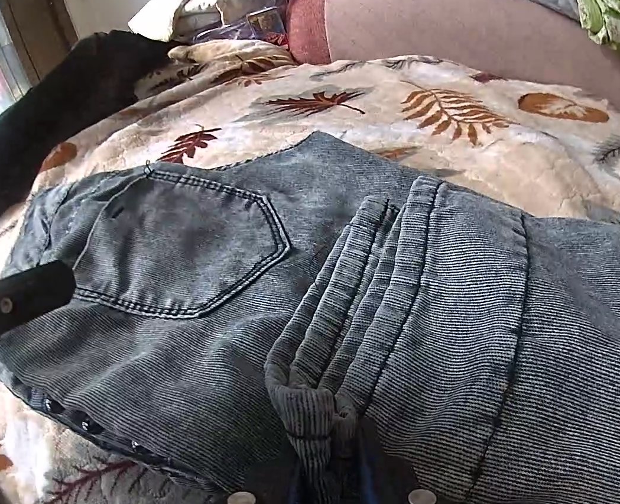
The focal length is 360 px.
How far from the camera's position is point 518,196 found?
0.754ft

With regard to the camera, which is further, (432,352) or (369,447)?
(432,352)

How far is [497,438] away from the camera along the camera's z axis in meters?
0.106

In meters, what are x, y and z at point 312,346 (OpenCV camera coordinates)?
(0.001, 0.039, 0.148)

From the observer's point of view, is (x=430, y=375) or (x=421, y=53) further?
(x=421, y=53)

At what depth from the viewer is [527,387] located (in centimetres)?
11.5

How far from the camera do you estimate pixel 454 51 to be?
0.514m

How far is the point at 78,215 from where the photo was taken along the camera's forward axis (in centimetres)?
22.3

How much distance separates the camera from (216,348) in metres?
0.151

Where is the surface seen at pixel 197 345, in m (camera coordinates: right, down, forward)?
(-0.051, 0.040, 0.154)

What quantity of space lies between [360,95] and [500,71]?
291mm

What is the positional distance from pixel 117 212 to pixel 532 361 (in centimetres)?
24.2

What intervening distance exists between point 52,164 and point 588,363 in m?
0.596

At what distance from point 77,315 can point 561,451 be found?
23.5 cm

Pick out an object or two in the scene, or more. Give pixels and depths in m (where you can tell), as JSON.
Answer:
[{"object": "dark garment", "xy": [21, 142]}, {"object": "bunched cuffs", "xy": [317, 414], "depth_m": 0.107}, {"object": "jeans", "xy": [198, 332], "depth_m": 0.163}]

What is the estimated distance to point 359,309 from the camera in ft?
0.520

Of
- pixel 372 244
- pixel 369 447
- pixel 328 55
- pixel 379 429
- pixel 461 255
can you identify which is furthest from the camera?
pixel 328 55

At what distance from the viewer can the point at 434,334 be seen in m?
0.140
